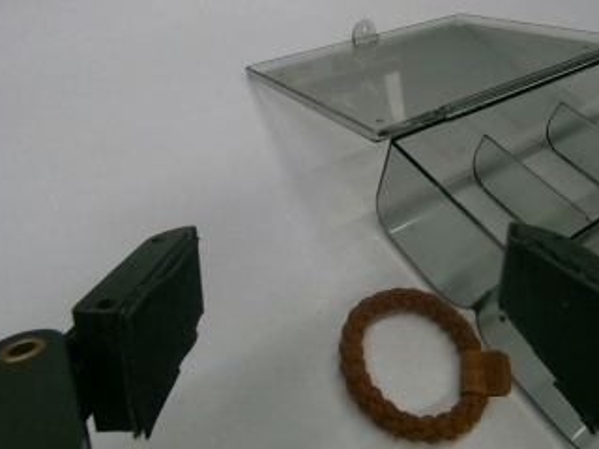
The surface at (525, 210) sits 19.2 cm from the camera.
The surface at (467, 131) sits 17.6 cm from the camera.
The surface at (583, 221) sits 18.9 cm from the camera.
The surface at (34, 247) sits 16.5 cm from the camera.
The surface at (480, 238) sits 12.8 cm from the camera.
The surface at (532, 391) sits 13.7 cm from the camera.
